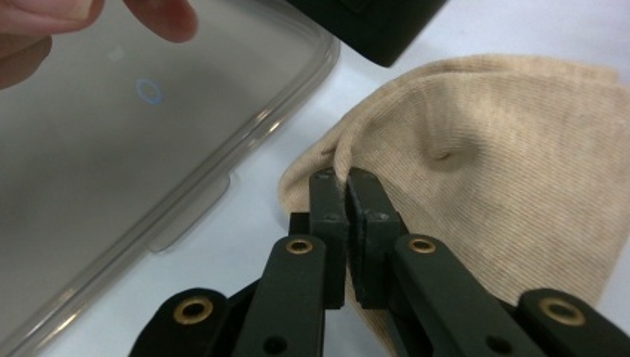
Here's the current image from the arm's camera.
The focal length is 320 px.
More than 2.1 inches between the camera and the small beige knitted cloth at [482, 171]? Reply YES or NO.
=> YES.
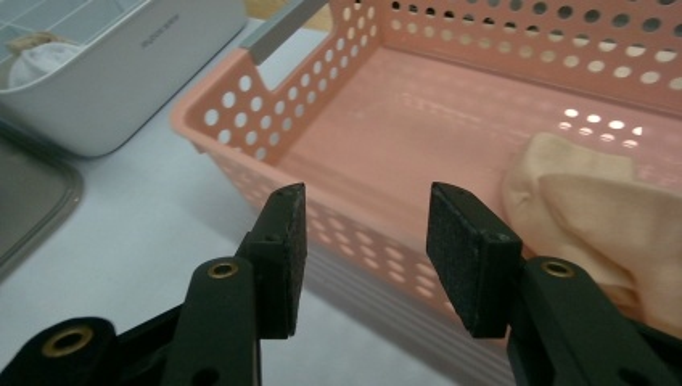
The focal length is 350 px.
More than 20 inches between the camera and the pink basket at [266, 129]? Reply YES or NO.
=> NO.
